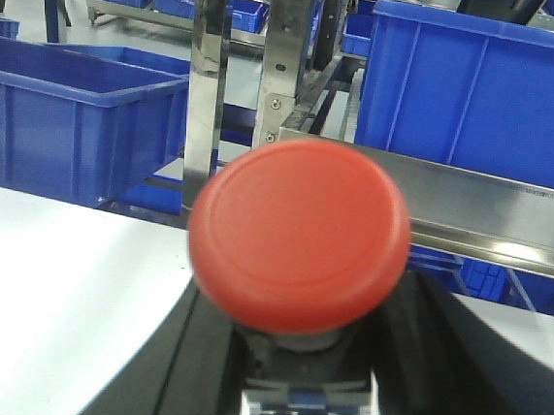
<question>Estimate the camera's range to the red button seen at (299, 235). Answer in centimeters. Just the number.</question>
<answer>8</answer>
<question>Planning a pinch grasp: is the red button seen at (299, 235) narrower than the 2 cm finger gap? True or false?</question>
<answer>False</answer>
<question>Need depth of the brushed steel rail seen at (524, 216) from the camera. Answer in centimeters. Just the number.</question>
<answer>51</answer>
